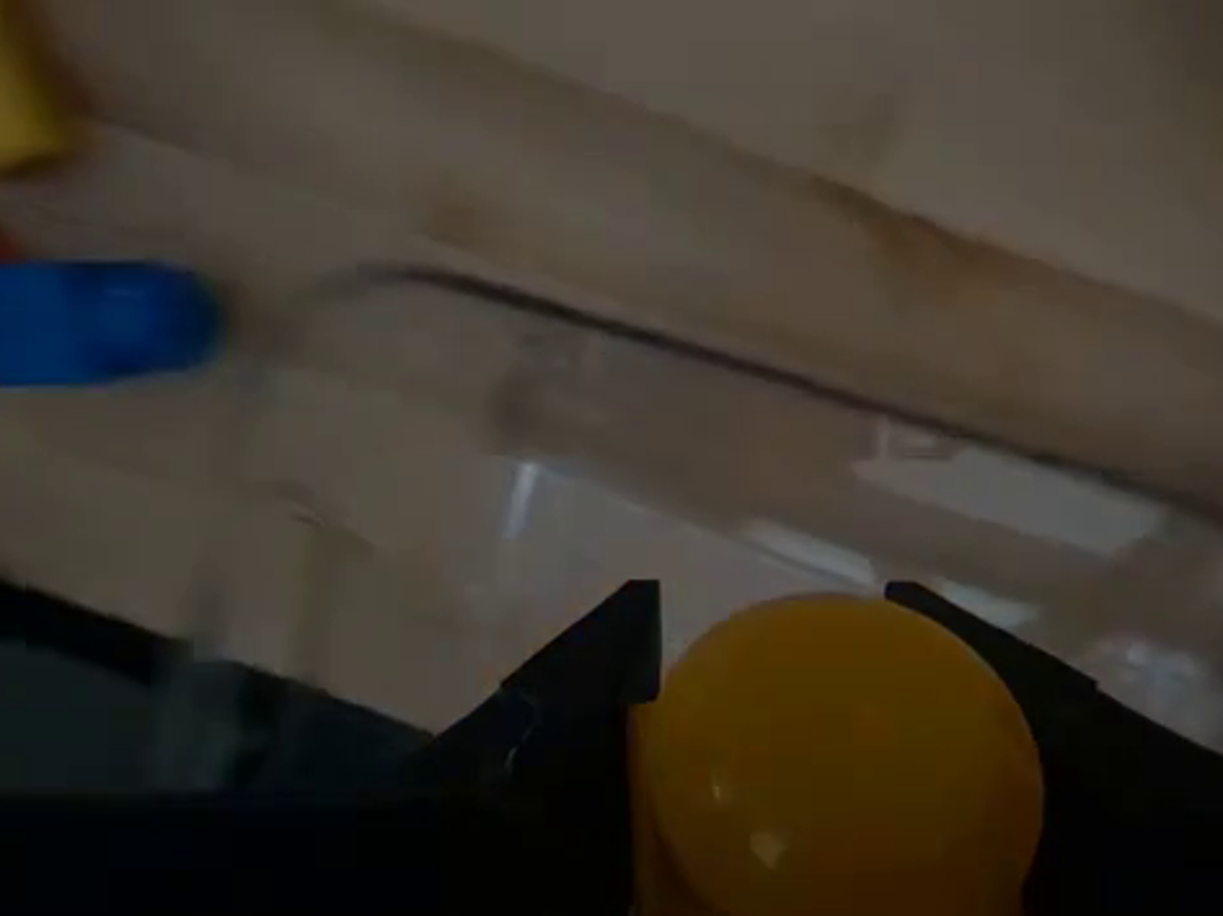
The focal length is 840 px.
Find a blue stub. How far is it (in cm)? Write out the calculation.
Pixel: (47, 322)
Edges: (76, 265), (76, 384)
Size in the image = 384 - 265 = 119 px
True size ≈ 3.1 cm
Depth = focal length * true size / size in the image = 840 * 3.1 / 119 = 21.9 cm
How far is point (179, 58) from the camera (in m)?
0.224
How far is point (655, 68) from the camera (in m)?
0.214
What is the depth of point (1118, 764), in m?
0.061
